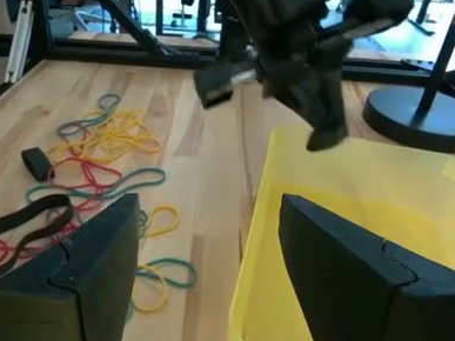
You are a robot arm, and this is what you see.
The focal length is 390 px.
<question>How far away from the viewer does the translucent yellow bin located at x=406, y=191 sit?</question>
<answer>0.396 meters.</answer>
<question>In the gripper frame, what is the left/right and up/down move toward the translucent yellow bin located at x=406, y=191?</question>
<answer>Right by 0.224 meters and down by 0.125 meters.</answer>
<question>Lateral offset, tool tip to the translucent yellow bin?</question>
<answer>Right by 0.224 meters.</answer>
